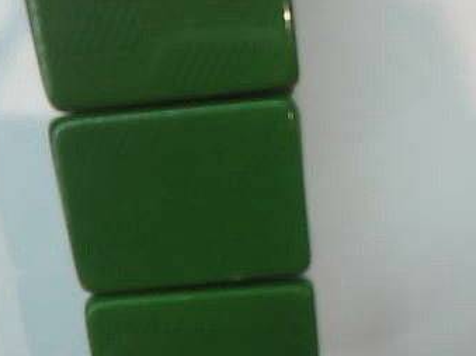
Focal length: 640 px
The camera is 6.2 inches above the table.
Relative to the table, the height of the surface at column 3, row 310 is 0.0 inches.
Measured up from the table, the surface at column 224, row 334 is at 1.8 inches.
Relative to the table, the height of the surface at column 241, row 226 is 1.7 inches.
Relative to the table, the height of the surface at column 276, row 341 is 1.8 inches.
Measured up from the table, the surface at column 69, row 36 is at 1.7 inches.
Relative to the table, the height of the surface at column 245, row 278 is 1.7 inches.
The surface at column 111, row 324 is 1.7 inches above the table.
